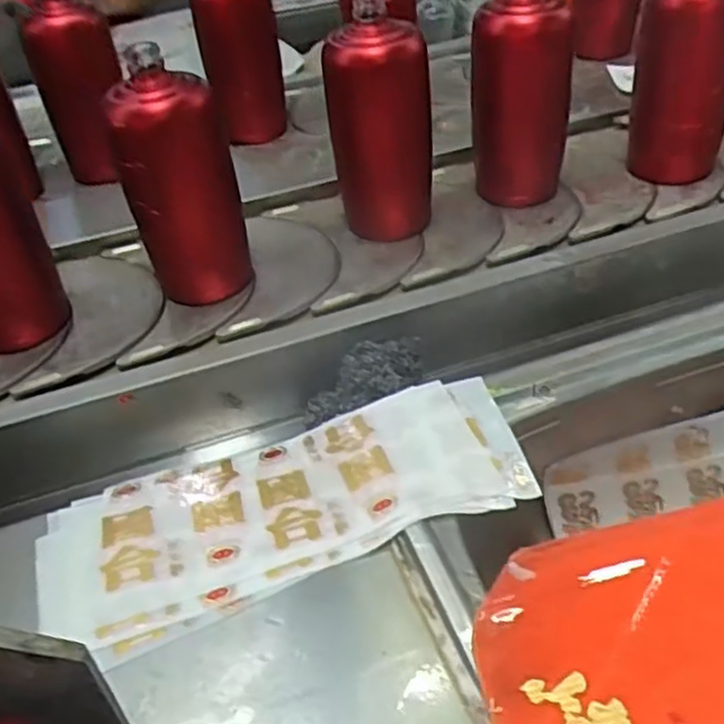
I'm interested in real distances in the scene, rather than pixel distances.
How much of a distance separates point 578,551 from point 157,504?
25.9 cm

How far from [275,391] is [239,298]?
0.090 metres

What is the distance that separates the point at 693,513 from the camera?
419mm

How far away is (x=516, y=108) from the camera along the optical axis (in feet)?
2.035

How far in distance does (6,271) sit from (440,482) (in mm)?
357

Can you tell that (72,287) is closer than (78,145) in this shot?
Yes

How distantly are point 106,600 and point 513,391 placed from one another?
292mm

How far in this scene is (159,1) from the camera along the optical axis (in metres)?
1.410

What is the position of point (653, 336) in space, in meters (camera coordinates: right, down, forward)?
(0.214, -0.019, 0.544)

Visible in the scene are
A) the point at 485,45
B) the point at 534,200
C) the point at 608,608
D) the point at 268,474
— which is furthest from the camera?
the point at 534,200

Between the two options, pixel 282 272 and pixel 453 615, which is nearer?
pixel 453 615

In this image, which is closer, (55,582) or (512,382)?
(55,582)

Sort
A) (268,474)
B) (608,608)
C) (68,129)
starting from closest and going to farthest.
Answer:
1. (608,608)
2. (268,474)
3. (68,129)

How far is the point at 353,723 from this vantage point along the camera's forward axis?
0.352 m

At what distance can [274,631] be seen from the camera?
40.2 cm

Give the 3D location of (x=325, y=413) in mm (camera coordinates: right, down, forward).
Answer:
(-26, 37, 533)

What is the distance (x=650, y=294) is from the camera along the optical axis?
2.046ft

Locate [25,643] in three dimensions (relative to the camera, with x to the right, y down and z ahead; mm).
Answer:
(-127, 106, 279)

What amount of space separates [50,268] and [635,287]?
470 mm

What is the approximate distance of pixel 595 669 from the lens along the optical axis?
1.150 ft

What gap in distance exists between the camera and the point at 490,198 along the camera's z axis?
673 mm

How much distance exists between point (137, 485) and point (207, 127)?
25.8 centimetres

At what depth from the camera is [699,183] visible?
667mm
